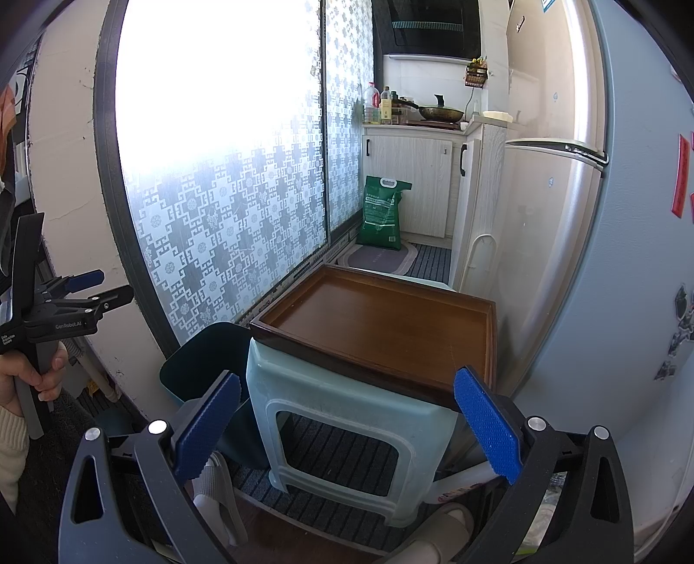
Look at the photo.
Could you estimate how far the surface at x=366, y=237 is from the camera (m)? 1.563 metres
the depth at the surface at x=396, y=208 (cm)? 147.7 centimetres
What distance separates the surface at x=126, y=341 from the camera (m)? 0.391 metres
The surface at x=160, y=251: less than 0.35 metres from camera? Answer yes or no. no
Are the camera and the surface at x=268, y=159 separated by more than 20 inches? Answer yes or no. yes
